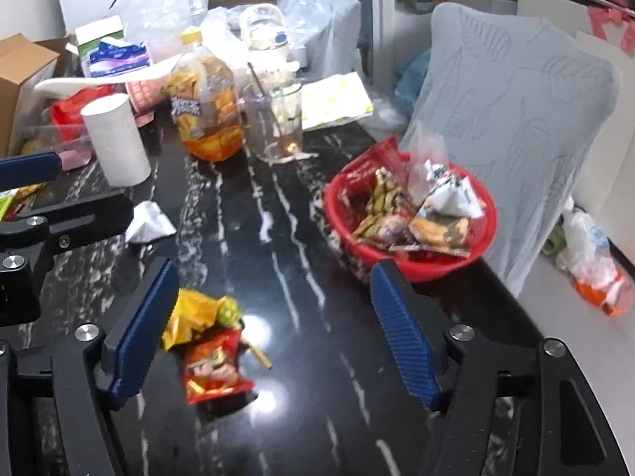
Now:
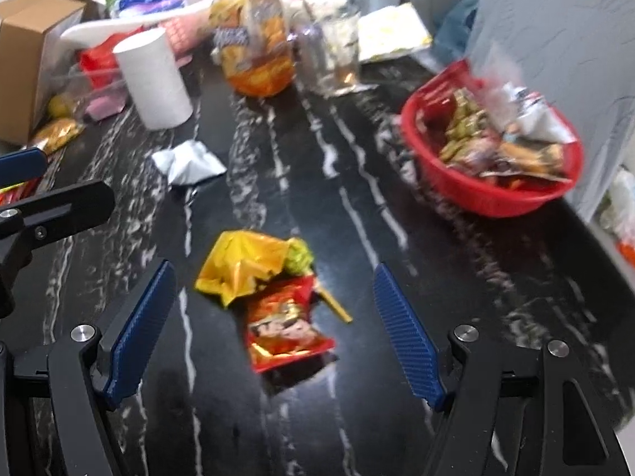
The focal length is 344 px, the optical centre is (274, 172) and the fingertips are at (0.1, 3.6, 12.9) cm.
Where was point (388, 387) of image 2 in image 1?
[299, 421]
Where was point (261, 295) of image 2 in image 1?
[196, 343]
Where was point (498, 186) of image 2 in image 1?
[404, 259]
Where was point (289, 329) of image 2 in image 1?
[217, 371]
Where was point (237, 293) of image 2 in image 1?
[176, 341]
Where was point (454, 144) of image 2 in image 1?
[370, 219]
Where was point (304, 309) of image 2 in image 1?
[231, 356]
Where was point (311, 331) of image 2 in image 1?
[235, 373]
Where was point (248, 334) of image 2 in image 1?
[186, 374]
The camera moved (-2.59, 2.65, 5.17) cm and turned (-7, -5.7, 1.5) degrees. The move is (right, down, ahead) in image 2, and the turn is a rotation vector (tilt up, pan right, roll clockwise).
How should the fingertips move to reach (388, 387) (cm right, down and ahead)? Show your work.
In image 1: (299, 421)
Lens distortion: too large to triangulate
Depth ≈ 17.9 cm
Right of the camera ≈ 7.2 cm
Down from the camera ≈ 13.7 cm
From the fingertips = (right, down, depth) − fingertips = (7.2, 13.7, 17.9) − (0.1, 3.6, 12.9) = (7.1, 10.1, 5.0) cm
If I closed now, would that point be between the fingertips? no
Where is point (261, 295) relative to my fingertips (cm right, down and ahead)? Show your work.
In image 1: (196, 343)
Lens distortion: too large to triangulate
Depth ≈ 23.3 cm
Right of the camera ≈ -0.9 cm
Down from the camera ≈ 8.8 cm
From the fingertips = (right, down, depth) − fingertips = (-0.9, 8.8, 23.3) − (0.1, 3.6, 12.9) = (-1.0, 5.2, 10.4) cm
If I closed now, would that point be between the fingertips? no
